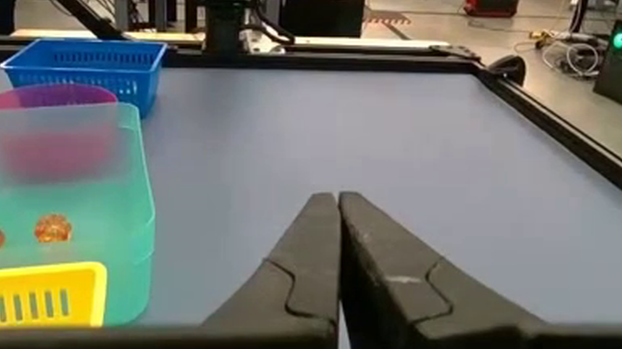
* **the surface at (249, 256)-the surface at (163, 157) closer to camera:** the surface at (249, 256)
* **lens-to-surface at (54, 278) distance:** 245 millimeters
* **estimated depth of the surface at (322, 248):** 80 millimeters
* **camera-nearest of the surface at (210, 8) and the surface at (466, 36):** the surface at (210, 8)
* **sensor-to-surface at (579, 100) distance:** 3474 millimeters
